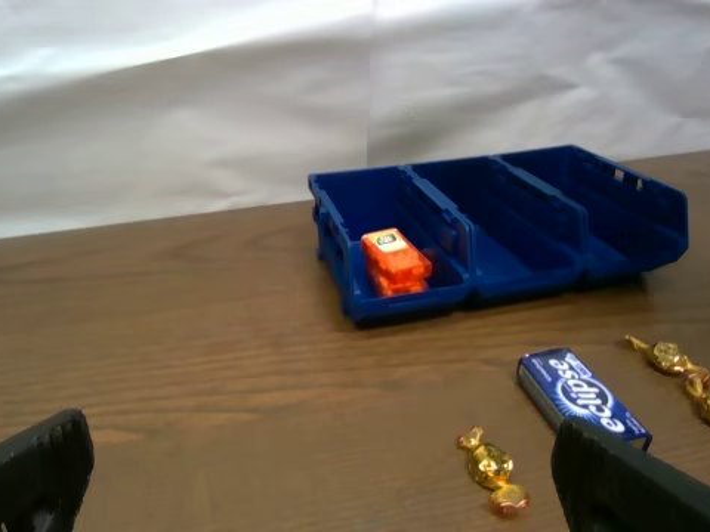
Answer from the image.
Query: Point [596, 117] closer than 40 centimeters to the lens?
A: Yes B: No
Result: B
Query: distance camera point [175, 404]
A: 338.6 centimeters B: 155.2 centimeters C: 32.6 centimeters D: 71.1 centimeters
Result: C
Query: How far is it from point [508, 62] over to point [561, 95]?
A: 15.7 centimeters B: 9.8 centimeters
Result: B
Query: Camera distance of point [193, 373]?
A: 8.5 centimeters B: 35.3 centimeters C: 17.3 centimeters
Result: B
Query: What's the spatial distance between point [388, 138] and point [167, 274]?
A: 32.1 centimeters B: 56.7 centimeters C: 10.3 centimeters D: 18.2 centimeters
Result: A
